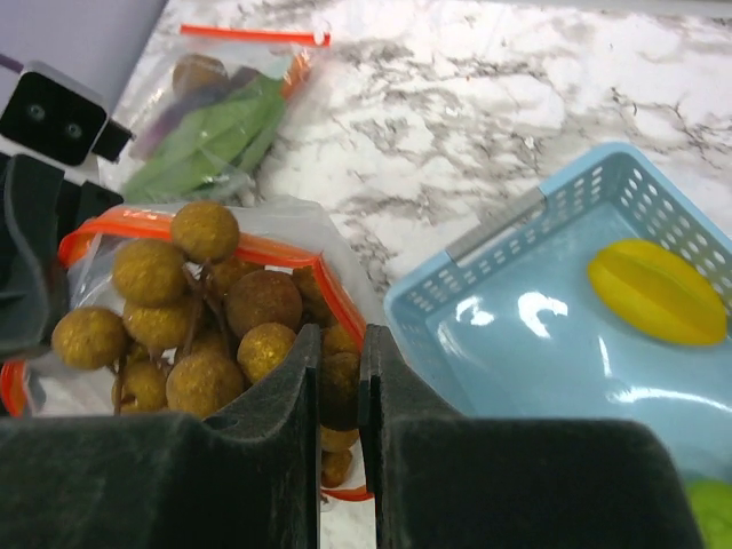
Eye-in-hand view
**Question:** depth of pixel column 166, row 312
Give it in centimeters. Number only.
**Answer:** 14.3

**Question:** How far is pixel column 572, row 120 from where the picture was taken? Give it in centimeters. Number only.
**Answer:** 40.6

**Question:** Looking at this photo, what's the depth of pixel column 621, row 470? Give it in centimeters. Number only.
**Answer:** 3.2

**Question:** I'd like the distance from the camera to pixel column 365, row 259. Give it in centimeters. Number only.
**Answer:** 45.2

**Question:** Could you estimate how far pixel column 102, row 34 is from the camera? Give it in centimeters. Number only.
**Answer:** 64.3

